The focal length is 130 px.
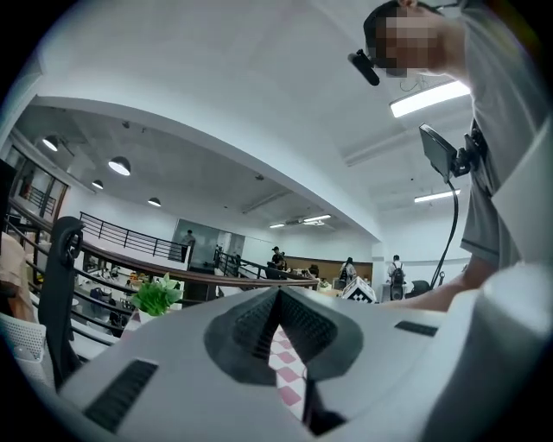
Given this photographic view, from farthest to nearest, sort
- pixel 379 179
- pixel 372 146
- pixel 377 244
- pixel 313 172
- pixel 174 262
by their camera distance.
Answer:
pixel 174 262 → pixel 377 244 → pixel 379 179 → pixel 372 146 → pixel 313 172

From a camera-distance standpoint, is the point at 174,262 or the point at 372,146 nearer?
the point at 372,146

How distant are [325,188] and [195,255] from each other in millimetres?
6175

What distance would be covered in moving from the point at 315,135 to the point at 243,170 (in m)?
2.350

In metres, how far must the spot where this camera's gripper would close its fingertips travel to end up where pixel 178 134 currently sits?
1.538

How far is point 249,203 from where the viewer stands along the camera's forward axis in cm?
576.9

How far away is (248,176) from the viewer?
154.68 inches

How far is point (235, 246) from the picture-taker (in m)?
6.353

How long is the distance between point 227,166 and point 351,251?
532.8cm

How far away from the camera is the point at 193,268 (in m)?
5.346

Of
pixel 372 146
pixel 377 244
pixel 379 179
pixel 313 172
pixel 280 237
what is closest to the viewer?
pixel 313 172

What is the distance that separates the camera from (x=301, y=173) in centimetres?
164.1

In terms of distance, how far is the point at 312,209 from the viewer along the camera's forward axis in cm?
533.9

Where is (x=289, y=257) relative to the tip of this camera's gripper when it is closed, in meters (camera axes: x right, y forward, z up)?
(0.647, 6.532, -1.833)

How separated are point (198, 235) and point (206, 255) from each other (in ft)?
3.434

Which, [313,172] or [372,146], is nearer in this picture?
[313,172]

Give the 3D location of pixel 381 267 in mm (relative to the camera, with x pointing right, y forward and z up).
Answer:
(3523, 3555, -1533)

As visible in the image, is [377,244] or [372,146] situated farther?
[377,244]

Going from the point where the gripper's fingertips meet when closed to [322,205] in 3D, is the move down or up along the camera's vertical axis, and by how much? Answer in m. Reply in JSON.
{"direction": "up", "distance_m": 0.319}

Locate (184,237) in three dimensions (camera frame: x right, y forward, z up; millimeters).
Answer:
(-4251, 5287, -750)

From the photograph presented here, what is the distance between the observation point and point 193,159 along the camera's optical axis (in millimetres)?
3261

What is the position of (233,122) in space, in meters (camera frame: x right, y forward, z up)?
(-0.455, 1.154, 1.063)

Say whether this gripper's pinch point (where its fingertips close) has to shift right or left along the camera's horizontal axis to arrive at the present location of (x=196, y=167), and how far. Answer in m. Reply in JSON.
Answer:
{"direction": "left", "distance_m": 2.565}

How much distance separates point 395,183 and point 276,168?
3.592 metres

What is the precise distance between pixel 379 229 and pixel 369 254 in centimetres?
105.1

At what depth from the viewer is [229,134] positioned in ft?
3.619

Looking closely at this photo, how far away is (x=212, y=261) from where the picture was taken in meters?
5.884
